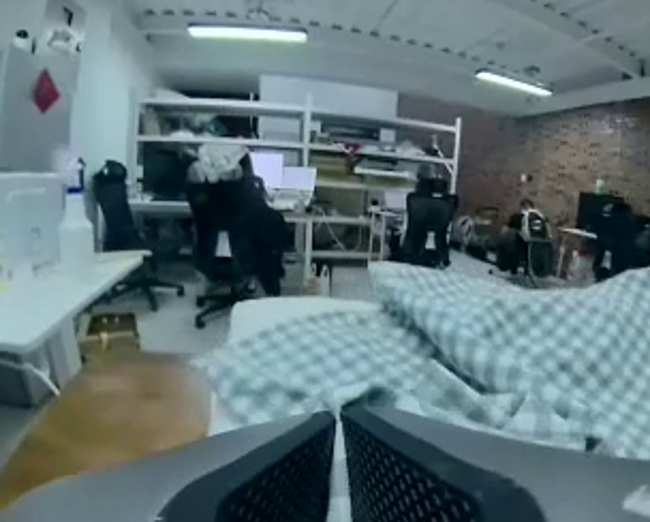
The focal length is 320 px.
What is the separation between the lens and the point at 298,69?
3702mm

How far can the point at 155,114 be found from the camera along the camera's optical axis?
316.2cm

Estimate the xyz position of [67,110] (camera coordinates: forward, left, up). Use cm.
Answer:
(119.7, 123.6, 70.7)

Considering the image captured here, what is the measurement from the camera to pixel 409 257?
2.921 m

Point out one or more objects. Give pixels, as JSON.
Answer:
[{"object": "cloth", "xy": [574, 351]}]

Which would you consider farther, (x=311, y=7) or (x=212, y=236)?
(x=311, y=7)

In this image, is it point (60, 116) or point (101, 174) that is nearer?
point (60, 116)

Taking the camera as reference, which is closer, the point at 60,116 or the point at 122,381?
the point at 122,381

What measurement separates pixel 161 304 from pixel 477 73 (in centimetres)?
405.4

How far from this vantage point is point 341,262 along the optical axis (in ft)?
13.180

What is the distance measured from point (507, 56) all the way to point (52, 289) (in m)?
4.828

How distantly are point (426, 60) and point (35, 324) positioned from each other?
4.495 m

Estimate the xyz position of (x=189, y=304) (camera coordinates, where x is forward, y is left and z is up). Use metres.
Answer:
(2.434, 1.074, -0.355)

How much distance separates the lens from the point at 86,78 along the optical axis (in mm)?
1767

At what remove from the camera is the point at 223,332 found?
2.095 metres

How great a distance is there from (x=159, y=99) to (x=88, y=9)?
1.557 m

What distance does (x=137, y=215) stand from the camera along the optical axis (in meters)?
2.943

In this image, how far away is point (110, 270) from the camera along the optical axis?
0.775m
